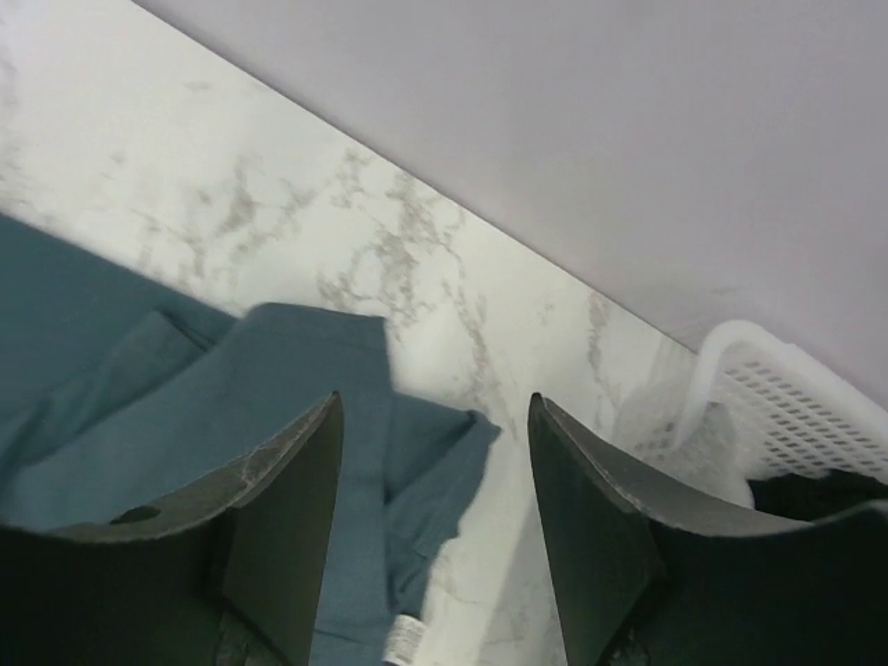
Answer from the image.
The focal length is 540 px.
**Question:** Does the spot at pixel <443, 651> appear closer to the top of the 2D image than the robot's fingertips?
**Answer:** No.

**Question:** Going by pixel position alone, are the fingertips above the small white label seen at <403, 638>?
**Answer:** Yes.

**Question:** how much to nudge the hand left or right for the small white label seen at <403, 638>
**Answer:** 2.1 centimeters to the left or so.

